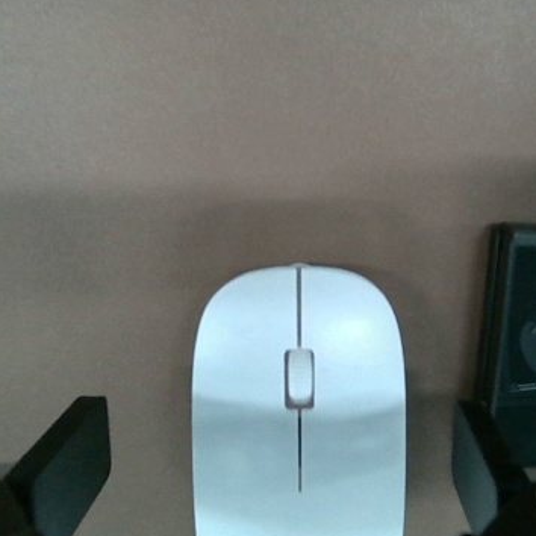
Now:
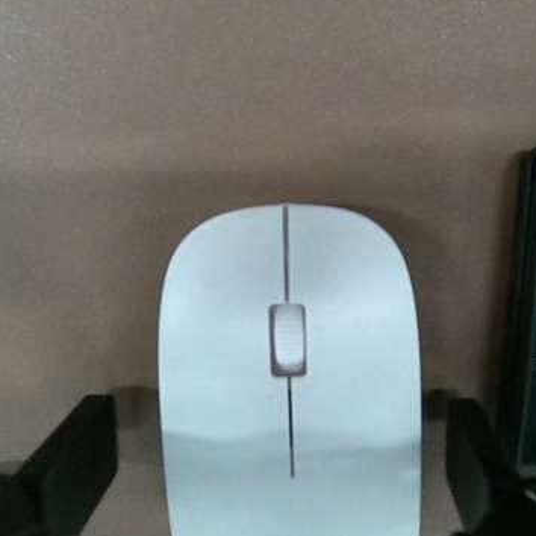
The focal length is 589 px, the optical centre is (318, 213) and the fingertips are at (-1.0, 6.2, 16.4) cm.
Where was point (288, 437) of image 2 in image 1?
[297, 459]
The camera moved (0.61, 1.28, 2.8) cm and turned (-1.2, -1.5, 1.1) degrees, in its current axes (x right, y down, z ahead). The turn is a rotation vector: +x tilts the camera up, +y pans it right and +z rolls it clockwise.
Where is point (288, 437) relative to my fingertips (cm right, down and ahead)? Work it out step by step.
Match in image 1: (297, 459)
Lens distortion: small
Corrected for the turn = (297, 459) rotated by (1.2, 1.5, -1.1) degrees = (317, 445)
Disparity in x = 317 − 288 = 29 px
Pixels from centre = 317 − 318 = -1 px
Depth = (focal length × move right − pixels from centre × move ahead) ÷ disparity = (589 × 0.61 − (-1) × 2.8) ÷ 29 = (359.29 − (-2.8)) ÷ 29 = 362.09 ÷ 29 = 12.5 cm
Right of the camera = (x − centre x) × depth ÷ focal length = (288 − 318) × 12.5 ÷ 589 = -0.6 cm
Down from the camera = (y − centre y) × depth ÷ focal length = (437 − 213) × 12.5 ÷ 589 = 4.8 cm
Offset = (right, down, depth) − fingertips = (-0.6, 4.8, 12.5) − (-1.0, 6.2, 16.4) = (0.4, -1.4, -3.9) cm
Between the fingers? maybe
